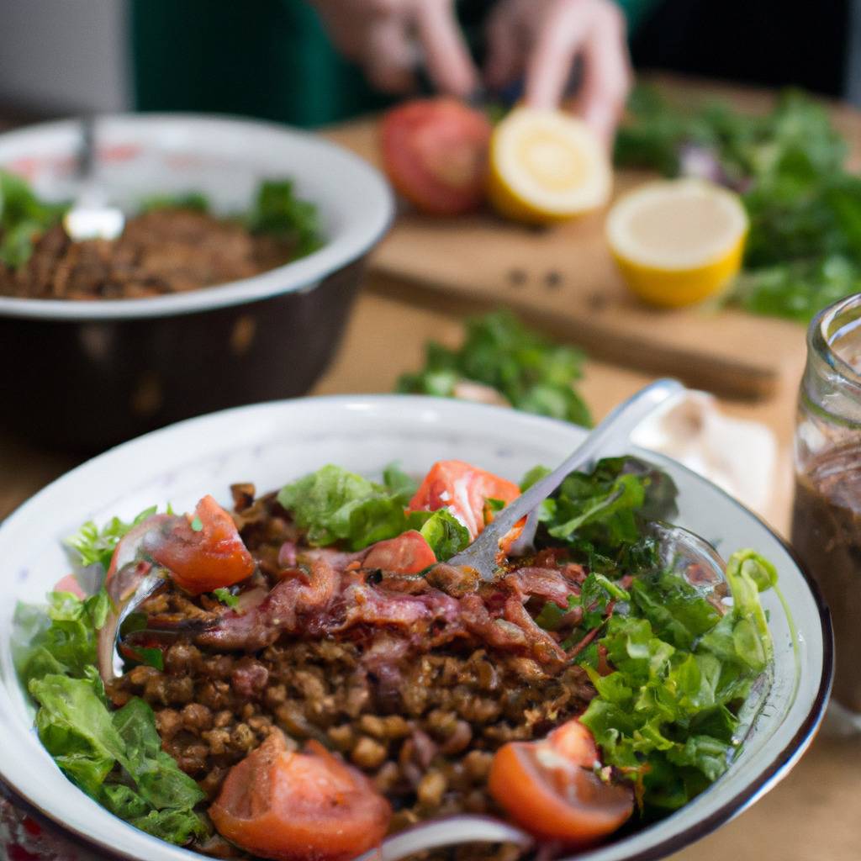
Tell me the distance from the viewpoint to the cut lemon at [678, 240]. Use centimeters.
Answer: 76.9 cm.
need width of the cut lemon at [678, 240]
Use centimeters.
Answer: 6.3 cm.
